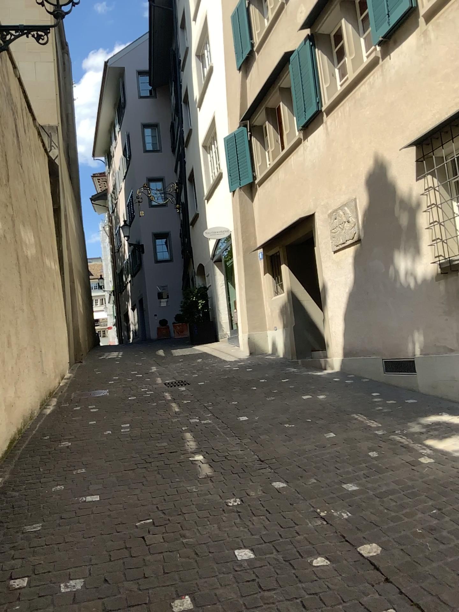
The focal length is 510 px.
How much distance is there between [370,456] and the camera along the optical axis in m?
4.05

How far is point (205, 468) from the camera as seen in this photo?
4.03m

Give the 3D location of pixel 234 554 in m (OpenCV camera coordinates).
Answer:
(0.02, 1.34, 2.72)

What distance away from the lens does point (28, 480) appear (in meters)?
3.92

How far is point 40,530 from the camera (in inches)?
122

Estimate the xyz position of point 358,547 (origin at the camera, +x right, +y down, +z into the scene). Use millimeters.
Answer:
(687, 1304, 2736)

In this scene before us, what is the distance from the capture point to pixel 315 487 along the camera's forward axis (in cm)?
355

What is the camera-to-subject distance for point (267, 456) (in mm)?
4234

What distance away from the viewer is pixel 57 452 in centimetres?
456

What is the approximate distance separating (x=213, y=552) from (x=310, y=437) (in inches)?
81.3

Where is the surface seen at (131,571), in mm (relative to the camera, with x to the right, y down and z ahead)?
(-506, 1367, 2611)

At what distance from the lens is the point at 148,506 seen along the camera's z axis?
3361 millimetres

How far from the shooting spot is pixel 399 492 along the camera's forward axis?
3367 millimetres

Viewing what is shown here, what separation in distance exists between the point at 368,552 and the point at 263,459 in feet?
5.15

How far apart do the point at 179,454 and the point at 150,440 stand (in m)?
0.54
